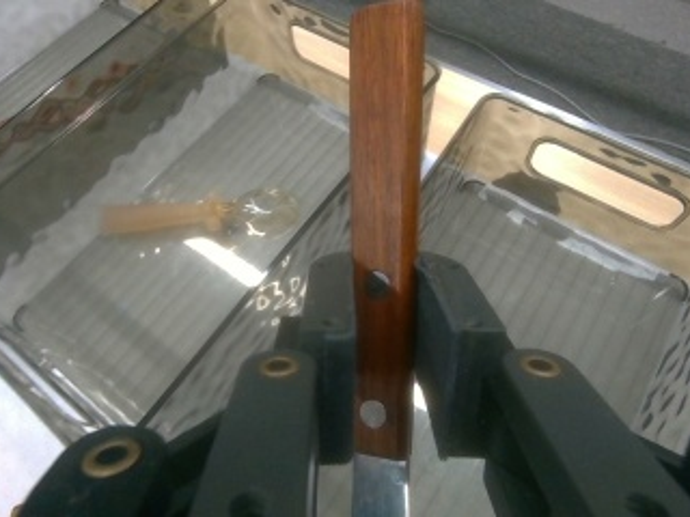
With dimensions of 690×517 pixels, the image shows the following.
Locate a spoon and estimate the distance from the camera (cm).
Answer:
(199, 214), 30.6 cm

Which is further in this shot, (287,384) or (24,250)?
(24,250)

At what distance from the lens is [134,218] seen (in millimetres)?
304

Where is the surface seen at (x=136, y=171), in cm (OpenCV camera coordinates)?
(-14.6, -6.1, 32.7)

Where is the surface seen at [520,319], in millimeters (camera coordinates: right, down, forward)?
(104, 36, 278)

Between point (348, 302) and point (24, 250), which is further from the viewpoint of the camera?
point (24, 250)

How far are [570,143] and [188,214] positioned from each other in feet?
0.762

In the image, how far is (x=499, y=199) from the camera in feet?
1.031

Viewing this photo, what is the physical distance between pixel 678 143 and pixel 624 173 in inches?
48.12

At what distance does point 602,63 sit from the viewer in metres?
1.332

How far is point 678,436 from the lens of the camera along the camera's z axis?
0.201 meters

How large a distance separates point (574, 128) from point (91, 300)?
30.0cm

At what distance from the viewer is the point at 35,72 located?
1.287 ft

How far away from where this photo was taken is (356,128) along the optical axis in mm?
86

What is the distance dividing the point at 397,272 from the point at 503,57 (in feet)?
4.841

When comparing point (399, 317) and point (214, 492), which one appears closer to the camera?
point (214, 492)

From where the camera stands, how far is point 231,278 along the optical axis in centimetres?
29.7

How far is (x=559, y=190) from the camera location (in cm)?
28.5

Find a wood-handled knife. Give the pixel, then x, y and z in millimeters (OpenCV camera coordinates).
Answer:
[382, 203], at (7, -10, 87)
